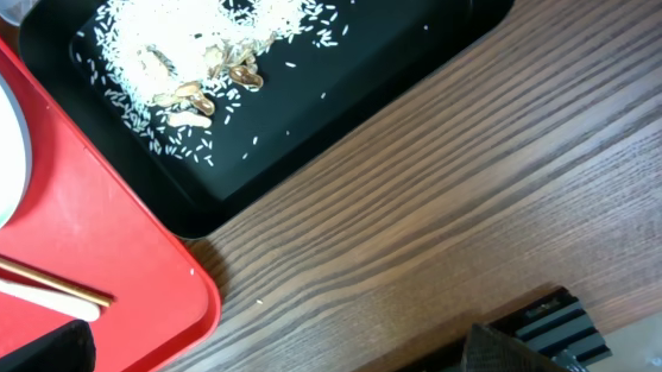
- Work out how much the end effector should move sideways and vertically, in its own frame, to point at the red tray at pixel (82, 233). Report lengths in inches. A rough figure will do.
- It's 7 inches to the left and 4 inches down in the gripper's frame.
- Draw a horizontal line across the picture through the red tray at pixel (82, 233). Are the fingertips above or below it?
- In the picture, the fingertips are below the red tray at pixel (82, 233).
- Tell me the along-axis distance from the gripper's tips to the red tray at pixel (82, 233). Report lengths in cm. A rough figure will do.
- 22 centimetres from the fingertips.
